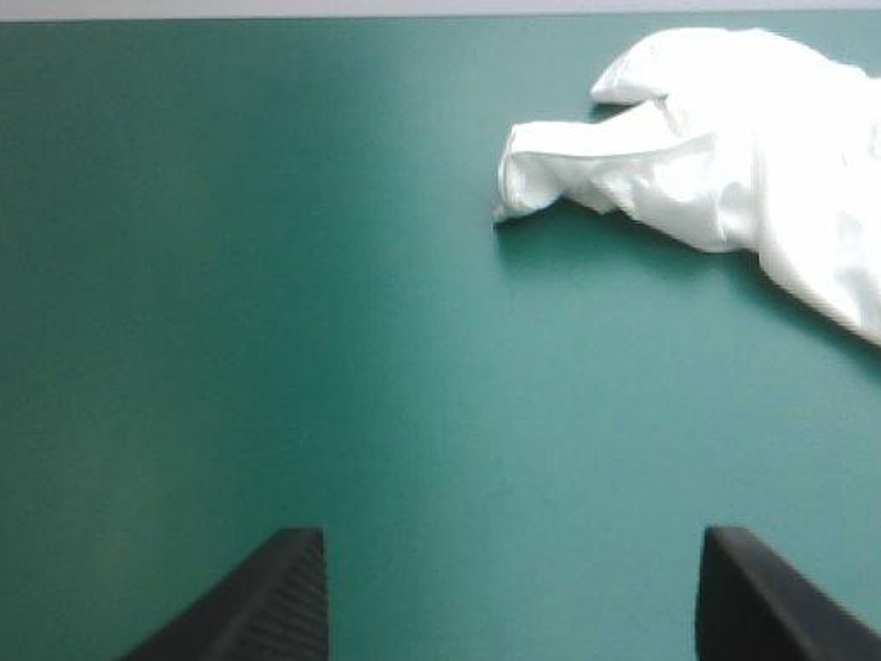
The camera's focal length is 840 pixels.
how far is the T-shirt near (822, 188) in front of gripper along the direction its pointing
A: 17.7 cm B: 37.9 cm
B
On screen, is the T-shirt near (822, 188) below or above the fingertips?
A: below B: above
B
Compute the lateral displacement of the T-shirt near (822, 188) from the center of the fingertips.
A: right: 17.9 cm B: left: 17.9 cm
A
